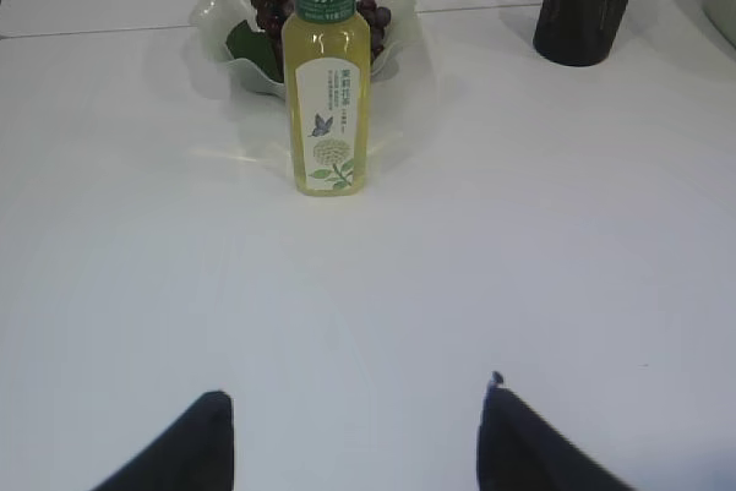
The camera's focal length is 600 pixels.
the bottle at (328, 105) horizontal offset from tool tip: 1.6 cm to the left.
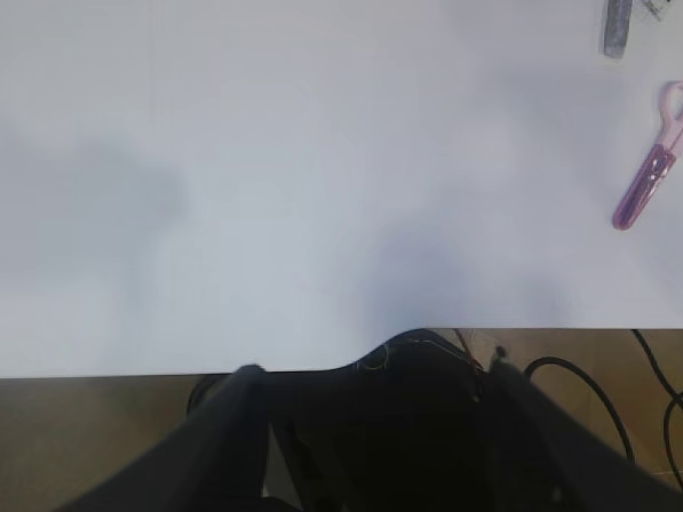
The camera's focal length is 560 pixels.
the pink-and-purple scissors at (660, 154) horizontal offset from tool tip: 20.7 cm to the right.
